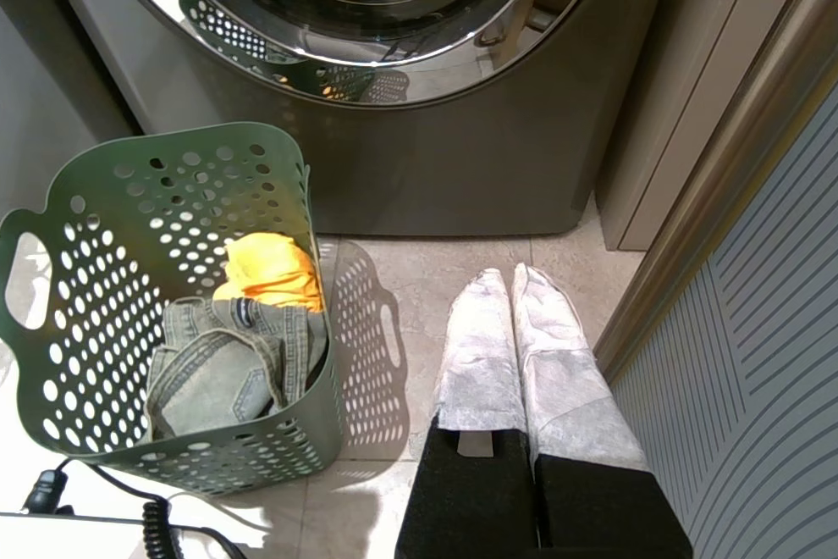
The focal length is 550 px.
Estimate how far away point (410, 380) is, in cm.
82.1
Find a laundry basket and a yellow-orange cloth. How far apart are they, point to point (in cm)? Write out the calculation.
Laundry basket: pixel (158, 196), depth: about 69.5 cm
Yellow-orange cloth: pixel (271, 273), depth: about 75.1 cm
Offset across the image: about 15.9 cm
Depth offset = 75.1 - 69.5 = 5.6 cm
Distance = sqrt(offset across the image^2 + depth offset^2) = sqrt(15.9^2 + 5.6^2) = 16.9 cm
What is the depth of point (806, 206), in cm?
30.3
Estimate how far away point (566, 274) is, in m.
0.93
